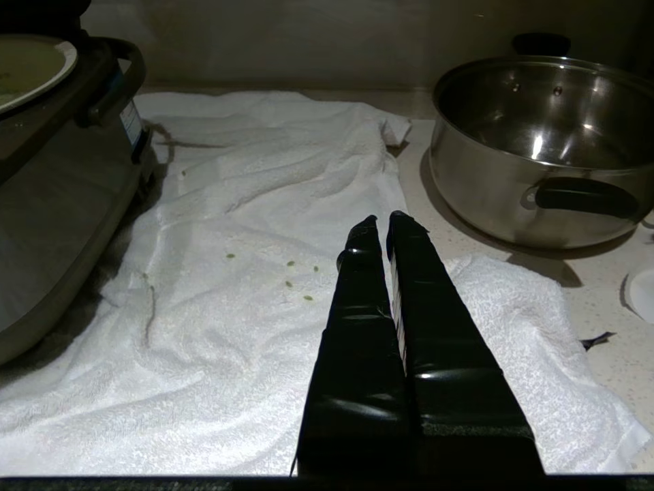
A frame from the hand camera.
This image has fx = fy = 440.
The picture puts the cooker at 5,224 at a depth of 30.8 cm.
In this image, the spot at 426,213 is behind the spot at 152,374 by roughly 13.9 cm.
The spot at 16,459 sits 31.8 cm from the camera.
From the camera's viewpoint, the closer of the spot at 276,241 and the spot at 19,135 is the spot at 19,135.
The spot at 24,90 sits 50.9 cm from the camera.
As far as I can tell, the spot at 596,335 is 36.8 cm from the camera.
